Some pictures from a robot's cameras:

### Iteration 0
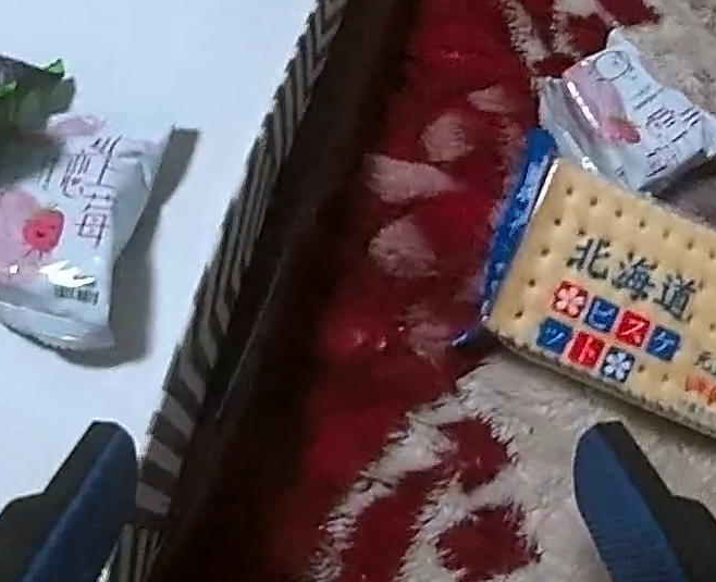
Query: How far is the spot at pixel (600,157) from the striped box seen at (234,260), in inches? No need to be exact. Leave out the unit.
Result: 5

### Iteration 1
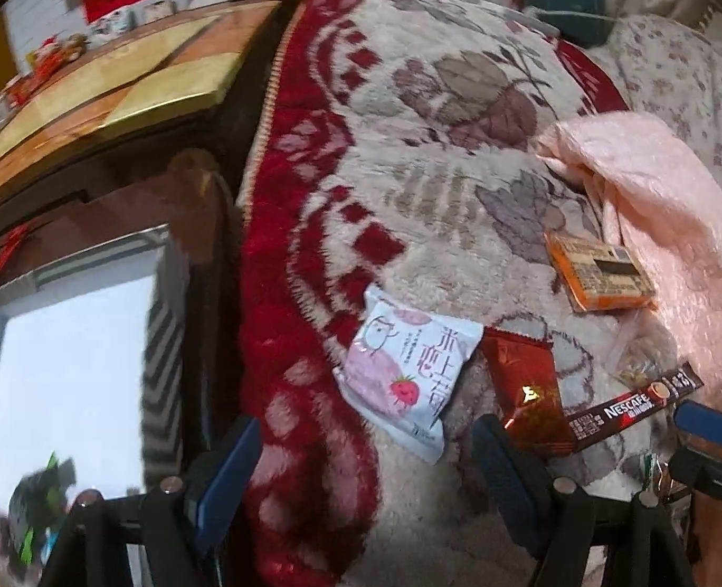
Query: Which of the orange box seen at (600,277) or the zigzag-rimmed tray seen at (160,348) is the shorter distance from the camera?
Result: zigzag-rimmed tray

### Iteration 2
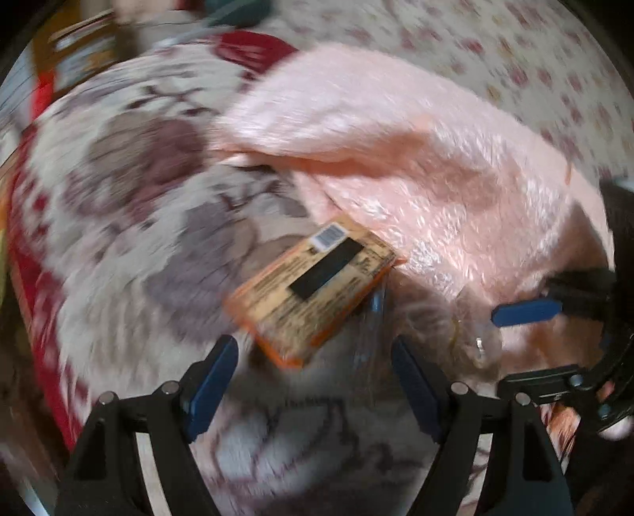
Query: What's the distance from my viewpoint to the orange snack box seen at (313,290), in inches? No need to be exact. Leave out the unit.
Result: 6
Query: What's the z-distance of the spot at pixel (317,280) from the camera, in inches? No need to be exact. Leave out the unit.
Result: 6
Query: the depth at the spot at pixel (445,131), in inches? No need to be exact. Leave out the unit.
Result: 5
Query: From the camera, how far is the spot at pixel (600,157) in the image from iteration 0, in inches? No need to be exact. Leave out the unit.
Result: 8
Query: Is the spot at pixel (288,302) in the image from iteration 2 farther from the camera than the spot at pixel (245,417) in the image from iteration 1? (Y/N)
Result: Y.
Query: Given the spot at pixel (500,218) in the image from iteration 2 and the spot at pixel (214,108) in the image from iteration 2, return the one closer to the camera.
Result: spot at pixel (500,218) in the image from iteration 2
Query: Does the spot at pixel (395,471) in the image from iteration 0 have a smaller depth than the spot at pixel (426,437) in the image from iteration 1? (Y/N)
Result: N.
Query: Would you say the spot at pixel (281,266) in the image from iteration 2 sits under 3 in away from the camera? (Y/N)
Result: N.
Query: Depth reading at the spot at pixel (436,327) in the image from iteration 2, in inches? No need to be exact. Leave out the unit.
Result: 5
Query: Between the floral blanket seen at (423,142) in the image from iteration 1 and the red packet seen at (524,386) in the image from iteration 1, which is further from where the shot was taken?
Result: floral blanket
